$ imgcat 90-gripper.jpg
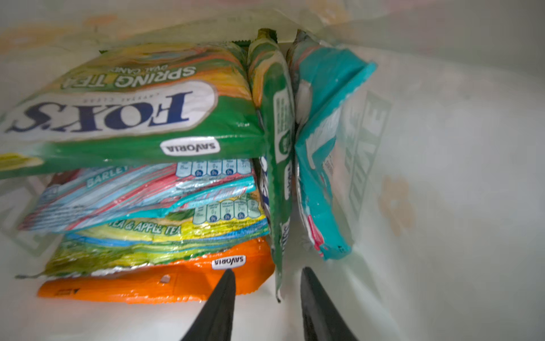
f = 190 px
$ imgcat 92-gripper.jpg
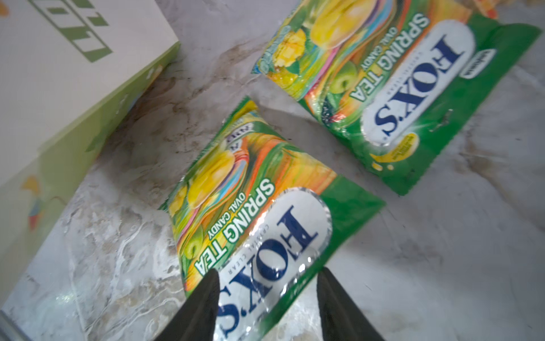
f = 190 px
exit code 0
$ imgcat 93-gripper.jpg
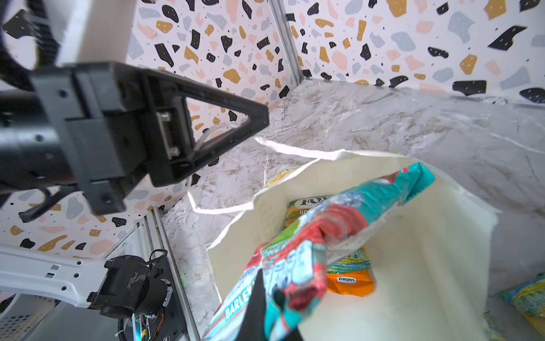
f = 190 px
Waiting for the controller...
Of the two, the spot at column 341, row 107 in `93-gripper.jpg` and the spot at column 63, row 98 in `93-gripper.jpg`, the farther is the spot at column 341, row 107 in `93-gripper.jpg`.
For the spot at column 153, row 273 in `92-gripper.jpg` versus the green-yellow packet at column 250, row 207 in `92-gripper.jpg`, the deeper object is the spot at column 153, row 273 in `92-gripper.jpg`.
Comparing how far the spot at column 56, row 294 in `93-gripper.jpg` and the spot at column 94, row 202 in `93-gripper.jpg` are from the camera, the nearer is the spot at column 94, row 202 in `93-gripper.jpg`.
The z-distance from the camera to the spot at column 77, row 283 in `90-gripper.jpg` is 10.9 cm.
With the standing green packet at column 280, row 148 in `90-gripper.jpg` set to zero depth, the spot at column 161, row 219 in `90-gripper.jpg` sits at 2.7 cm.
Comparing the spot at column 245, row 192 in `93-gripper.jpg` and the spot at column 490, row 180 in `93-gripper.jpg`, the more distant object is the spot at column 245, row 192 in `93-gripper.jpg`.
